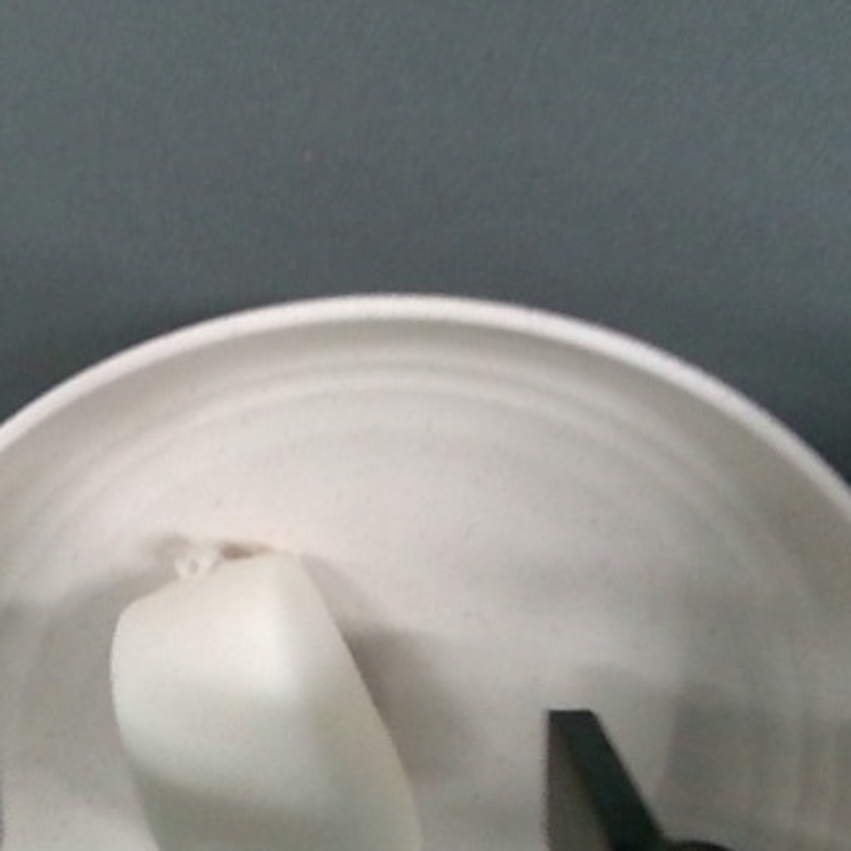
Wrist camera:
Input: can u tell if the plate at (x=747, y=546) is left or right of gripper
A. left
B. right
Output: B
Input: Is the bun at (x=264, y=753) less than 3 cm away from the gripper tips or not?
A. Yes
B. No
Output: A
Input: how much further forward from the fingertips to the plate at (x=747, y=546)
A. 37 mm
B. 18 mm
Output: B
